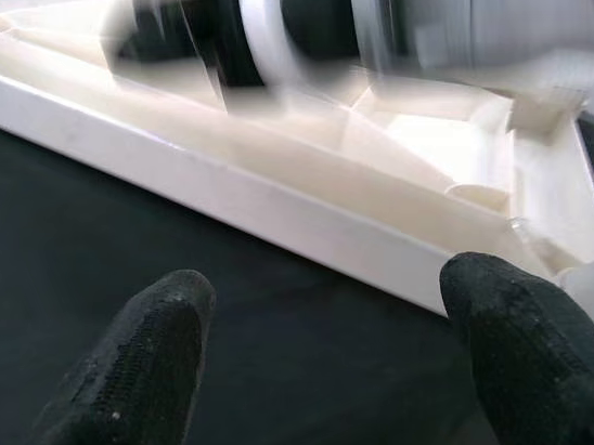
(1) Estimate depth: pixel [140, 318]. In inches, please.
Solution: About 2.9 inches.
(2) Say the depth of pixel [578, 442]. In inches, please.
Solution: About 2.2 inches.
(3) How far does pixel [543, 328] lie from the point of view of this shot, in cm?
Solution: About 6.6 centimetres.
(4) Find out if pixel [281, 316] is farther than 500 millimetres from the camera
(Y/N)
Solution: N.
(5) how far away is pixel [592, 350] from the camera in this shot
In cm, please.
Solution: About 6.0 centimetres.
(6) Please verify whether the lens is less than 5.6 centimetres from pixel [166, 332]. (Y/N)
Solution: N.
